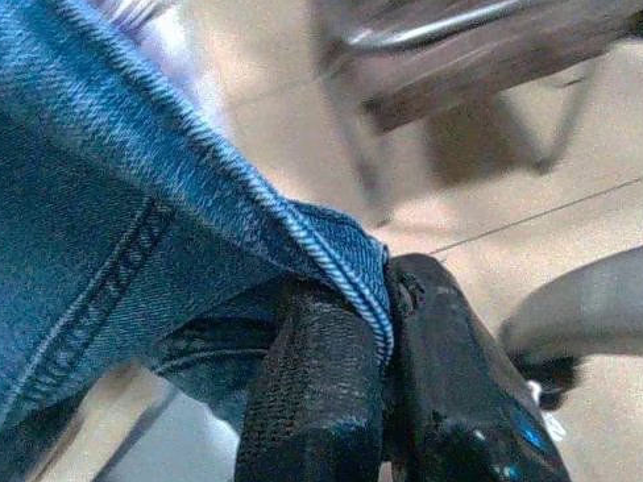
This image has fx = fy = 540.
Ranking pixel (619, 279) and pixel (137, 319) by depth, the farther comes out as pixel (619, 279).
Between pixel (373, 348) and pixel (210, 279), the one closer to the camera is pixel (373, 348).
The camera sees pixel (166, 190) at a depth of 7 cm.
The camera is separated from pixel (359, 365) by 6 cm.
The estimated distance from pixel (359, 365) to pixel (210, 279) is 5 cm.
